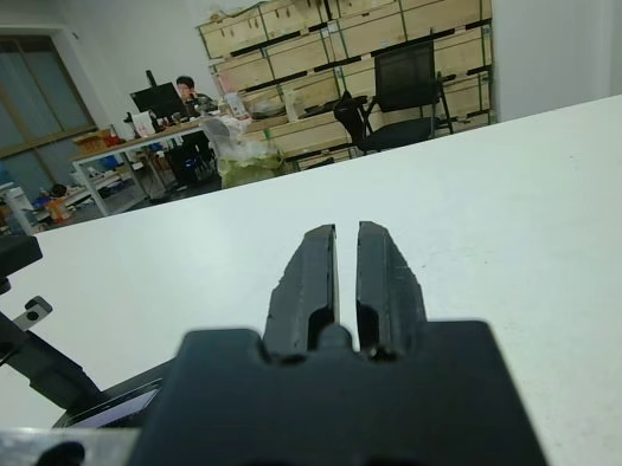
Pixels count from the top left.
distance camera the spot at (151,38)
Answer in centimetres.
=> About 387.5 centimetres.
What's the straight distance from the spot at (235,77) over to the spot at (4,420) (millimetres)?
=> Approximately 2758 millimetres.
